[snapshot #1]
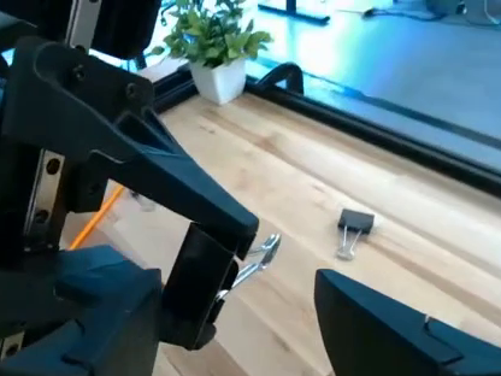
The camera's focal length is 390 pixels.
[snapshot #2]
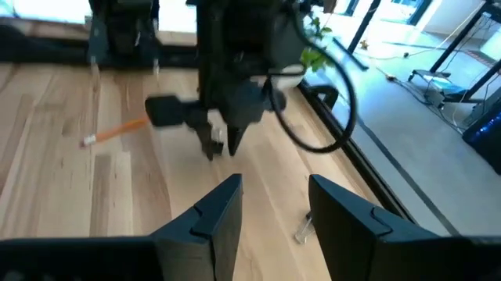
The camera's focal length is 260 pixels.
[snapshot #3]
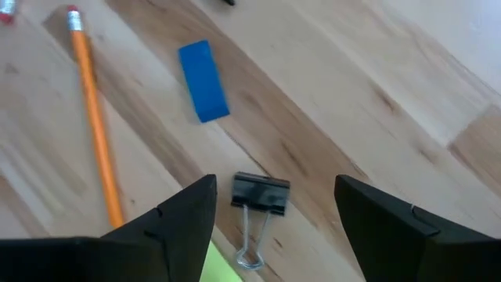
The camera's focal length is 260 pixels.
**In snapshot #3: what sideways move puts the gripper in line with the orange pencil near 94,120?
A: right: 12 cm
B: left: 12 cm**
B

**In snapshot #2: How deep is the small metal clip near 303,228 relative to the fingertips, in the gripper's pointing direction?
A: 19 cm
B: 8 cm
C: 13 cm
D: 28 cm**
A

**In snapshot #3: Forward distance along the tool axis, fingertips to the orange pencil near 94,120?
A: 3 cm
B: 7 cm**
B

